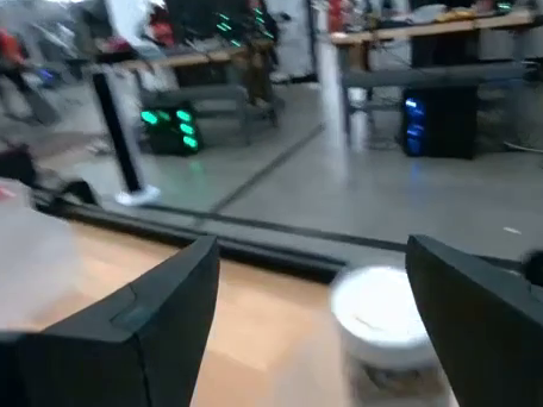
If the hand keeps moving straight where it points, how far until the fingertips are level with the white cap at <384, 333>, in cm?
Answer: 2.9
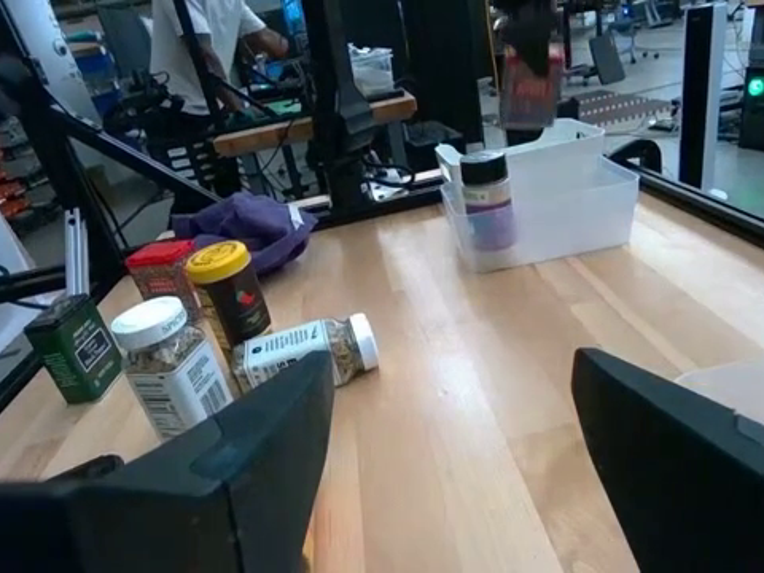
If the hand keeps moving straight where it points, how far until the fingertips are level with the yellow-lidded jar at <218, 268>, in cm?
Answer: 27.9
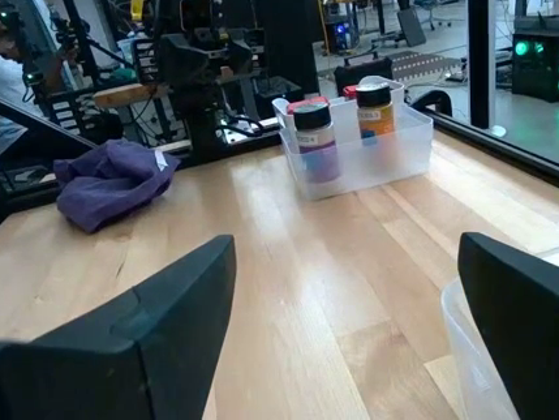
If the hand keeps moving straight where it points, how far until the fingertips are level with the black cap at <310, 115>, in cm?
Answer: 40.4
